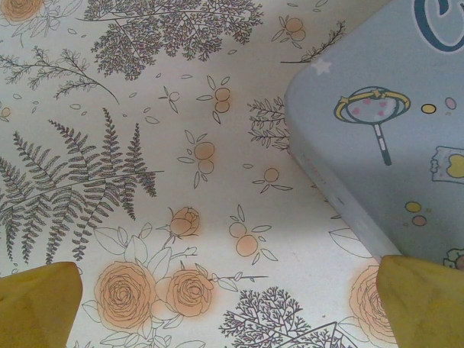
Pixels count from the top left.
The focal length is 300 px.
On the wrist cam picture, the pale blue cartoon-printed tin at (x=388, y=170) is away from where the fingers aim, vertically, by three centimetres up.
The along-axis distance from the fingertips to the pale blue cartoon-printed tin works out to one centimetre.
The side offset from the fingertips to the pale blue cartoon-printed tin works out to five centimetres right.
